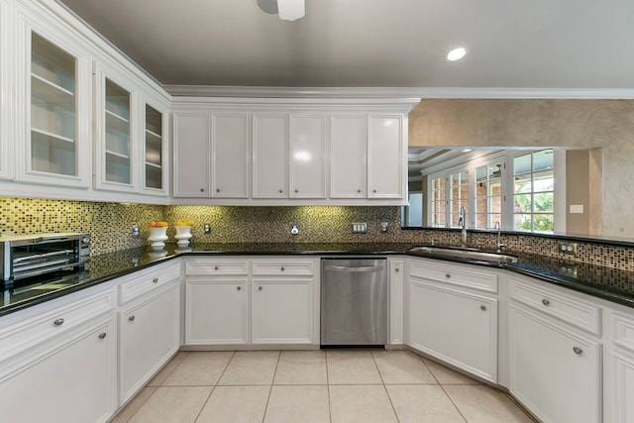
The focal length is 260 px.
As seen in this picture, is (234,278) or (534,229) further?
(534,229)

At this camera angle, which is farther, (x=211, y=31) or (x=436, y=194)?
(x=436, y=194)

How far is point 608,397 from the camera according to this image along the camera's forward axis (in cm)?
122

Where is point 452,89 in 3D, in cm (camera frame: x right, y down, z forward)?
(154, -139, 300)

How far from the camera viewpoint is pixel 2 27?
3.98ft

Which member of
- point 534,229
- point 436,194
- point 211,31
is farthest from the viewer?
point 436,194

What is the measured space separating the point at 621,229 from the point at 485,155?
190 centimetres

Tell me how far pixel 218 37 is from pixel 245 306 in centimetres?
234

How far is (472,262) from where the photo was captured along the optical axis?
2014 millimetres

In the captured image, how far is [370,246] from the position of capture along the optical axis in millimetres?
2824

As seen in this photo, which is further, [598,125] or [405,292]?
[598,125]

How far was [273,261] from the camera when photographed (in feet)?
8.02

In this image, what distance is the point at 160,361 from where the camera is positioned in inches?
81.7

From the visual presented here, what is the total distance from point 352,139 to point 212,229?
184cm

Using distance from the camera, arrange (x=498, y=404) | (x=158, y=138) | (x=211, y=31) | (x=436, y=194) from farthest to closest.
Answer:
(x=436, y=194)
(x=158, y=138)
(x=211, y=31)
(x=498, y=404)

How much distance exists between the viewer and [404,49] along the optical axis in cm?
233

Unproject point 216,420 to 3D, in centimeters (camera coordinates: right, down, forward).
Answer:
(-63, 131, 165)

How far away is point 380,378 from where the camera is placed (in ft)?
6.79

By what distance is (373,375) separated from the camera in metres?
2.11

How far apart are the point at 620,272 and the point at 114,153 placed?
11.2 feet

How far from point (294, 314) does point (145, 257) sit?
136 cm

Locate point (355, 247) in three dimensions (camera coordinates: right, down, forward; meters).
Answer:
(0.40, 0.37, 2.76)

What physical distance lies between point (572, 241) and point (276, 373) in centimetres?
244
